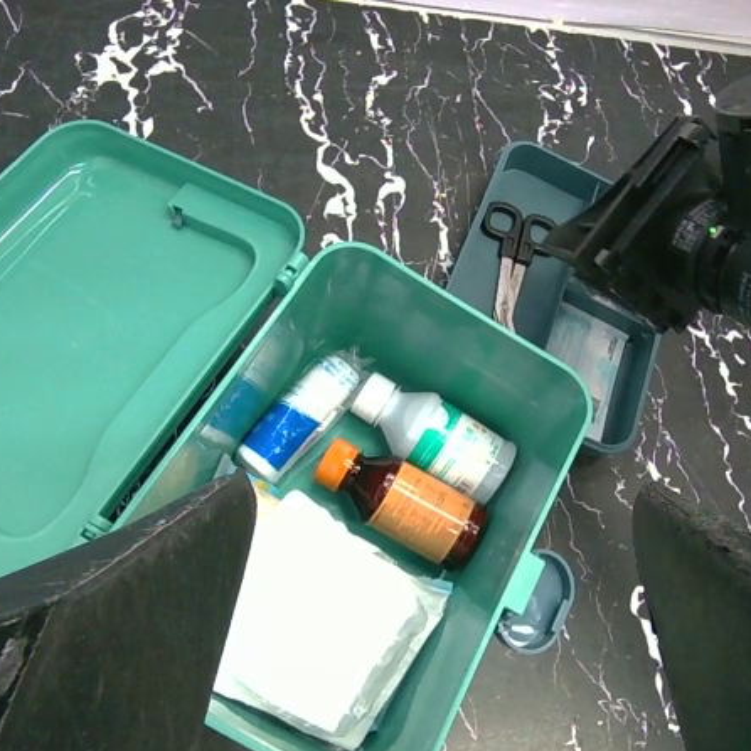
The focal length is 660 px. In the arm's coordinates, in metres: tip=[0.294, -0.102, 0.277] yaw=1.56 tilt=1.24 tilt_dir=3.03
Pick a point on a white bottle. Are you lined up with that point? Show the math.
White bottle: pixel (438, 438)
Going straight down, the gripper lands at: (336, 578)
Gap right in the picture ≈ 0.057 m
Gap up in the picture ≈ 0.084 m
Picture right, in the arm's axes = (cos(yaw), sin(yaw)) = (cos(1.56), sin(1.56)) = (0.011, 1.000)
Picture up, in the arm's axes = (-sin(yaw), cos(yaw)) = (-1.000, 0.011)
Move = gap right × picture right + gap up × picture up = 0.057 × (0.011, 1.000) + 0.084 × (-1.000, 0.011) = (-0.083, 0.058) m
Target = tip + move = (0.294, -0.102) + (-0.083, 0.058) = (0.211, -0.044) m
Length of the move = √((-0.083)² + 0.058²) = 0.101 m
Lined up (within 0.02 m)? 0.101 ≥ 0.02, so no
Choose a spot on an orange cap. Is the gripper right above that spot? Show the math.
Orange cap: pixel (337, 462)
Going straight down, the gripper lands at: (336, 578)
Gap right in the picture ≈ 0.000 m
Gap up in the picture ≈ 0.067 m
Picture right, in the arm's axes = (cos(yaw), sin(yaw)) = (cos(1.56), sin(1.56)) = (0.011, 1.000)
Picture up, in the arm's axes = (-sin(yaw), cos(yaw)) = (-1.000, 0.011)
Move = gap right × picture right + gap up × picture up = 0.000 × (0.011, 1.000) + 0.067 × (-1.000, 0.011) = (-0.067, 0.001) m
Target = tip + move = (0.294, -0.102) + (-0.067, 0.001) = (0.227, -0.101) m
Length of the move = √((-0.067)² + 0.001²) = 0.067 m
Lined up (within 0.02 m)? 0.067 ≥ 0.02, so no
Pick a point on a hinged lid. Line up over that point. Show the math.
Hinged lid: pixel (101, 278)
Going straight down, the gripper lands at: (336, 578)
Gap right in the picture ≈ -0.132 m
Gap up in the picture ≈ 0.149 m
Picture right, in the arm's axes = (cos(yaw), sin(yaw)) = (cos(1.56), sin(1.56)) = (0.011, 1.000)
Picture up, in the arm's axes = (-sin(yaw), cos(yaw)) = (-1.000, 0.011)
Move = gap right × picture right + gap up × picture up = -0.132 × (0.011, 1.000) + 0.149 × (-1.000, 0.011) = (-0.150, -0.130) m
Target = tip + move = (0.294, -0.102) + (-0.150, -0.130) = (0.144, -0.232) m
Length of the move = √((-0.150)² + (-0.130)²) = 0.198 m
Lined up to begin with (within 0.02 m)? 0.198 ≥ 0.02, so no
